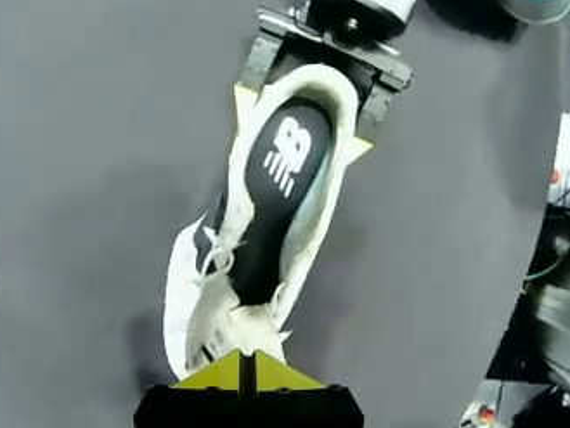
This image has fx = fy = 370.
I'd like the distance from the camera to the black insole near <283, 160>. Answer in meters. 0.293
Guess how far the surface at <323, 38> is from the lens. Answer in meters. 0.262
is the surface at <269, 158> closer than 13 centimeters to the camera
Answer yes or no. No.
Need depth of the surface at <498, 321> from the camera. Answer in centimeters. 38.3
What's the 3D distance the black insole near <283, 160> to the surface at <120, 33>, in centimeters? 20.8
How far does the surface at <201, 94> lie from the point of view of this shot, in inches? 12.6
